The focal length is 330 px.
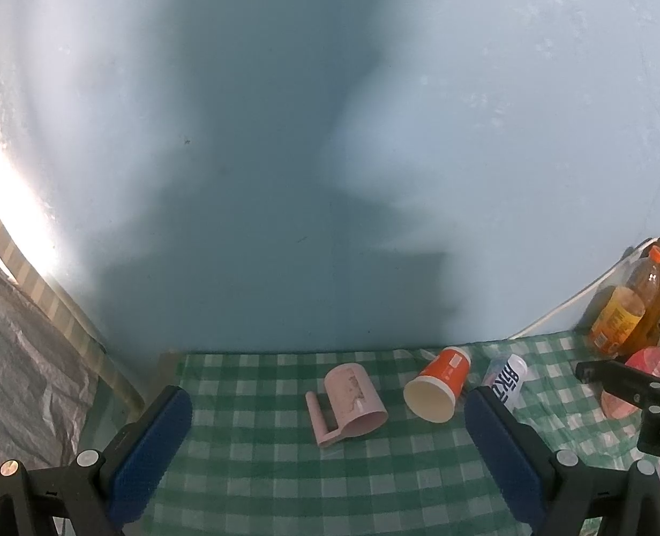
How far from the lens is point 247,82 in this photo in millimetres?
301

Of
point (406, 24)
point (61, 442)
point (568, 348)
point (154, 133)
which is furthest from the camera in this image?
point (568, 348)

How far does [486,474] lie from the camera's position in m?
0.38

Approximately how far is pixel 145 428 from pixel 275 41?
0.34m

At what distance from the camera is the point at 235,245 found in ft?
1.42

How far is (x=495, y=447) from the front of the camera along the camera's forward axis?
7.9cm

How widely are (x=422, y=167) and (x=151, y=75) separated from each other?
333mm

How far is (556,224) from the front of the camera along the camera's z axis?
1.351ft

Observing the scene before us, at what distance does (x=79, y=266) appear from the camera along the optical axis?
44.2 cm

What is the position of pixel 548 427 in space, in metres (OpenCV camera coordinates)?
(0.376, 0.264, 0.421)

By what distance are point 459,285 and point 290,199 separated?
290 mm

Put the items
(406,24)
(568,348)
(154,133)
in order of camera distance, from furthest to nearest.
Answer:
(568,348) → (154,133) → (406,24)

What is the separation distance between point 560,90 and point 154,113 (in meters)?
0.48

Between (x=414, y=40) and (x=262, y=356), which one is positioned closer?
(x=414, y=40)

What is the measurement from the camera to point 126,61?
0.869 ft

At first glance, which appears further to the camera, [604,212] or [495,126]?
[604,212]

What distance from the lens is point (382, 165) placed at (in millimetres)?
367

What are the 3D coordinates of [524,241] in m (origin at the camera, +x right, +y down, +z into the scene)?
(0.292, -0.044, 0.434)

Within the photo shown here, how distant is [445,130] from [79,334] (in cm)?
65.8

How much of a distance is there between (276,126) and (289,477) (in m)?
0.46

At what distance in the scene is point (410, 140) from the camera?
346mm

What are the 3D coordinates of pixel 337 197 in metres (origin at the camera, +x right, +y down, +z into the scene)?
(0.009, -0.086, 0.394)
